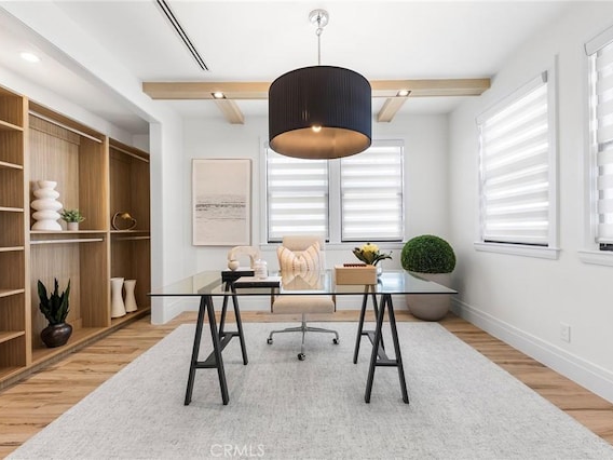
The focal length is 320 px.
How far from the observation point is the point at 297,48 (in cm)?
276

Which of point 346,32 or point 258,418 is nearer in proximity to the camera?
point 258,418

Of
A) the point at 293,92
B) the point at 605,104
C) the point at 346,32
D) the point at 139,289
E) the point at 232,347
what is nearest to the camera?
the point at 293,92

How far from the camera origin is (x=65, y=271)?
331 cm

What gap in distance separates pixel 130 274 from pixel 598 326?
487 centimetres

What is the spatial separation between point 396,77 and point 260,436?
3.34 meters

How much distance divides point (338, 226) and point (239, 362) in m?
2.32

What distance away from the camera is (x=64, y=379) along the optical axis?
7.92 ft

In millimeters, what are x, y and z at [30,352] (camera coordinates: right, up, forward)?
(-2132, -947, 2491)

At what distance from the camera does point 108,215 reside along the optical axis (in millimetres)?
3475

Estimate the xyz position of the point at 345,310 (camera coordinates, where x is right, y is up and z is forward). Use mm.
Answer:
(537, -1095, 4342)

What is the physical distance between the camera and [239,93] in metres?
3.40

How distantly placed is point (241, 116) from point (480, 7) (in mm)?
2817

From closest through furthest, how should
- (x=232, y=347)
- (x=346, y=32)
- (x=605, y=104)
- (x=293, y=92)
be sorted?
(x=293, y=92) → (x=605, y=104) → (x=346, y=32) → (x=232, y=347)

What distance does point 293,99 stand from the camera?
5.68 feet

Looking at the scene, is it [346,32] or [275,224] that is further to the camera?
[275,224]

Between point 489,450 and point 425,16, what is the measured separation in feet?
9.15

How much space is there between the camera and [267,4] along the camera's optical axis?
2.24 metres

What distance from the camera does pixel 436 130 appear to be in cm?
438

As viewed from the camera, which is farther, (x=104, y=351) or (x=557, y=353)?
(x=104, y=351)

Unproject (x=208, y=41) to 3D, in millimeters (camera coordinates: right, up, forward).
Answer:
(-815, 1573, 2674)

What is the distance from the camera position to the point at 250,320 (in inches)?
154

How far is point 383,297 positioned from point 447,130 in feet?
10.7
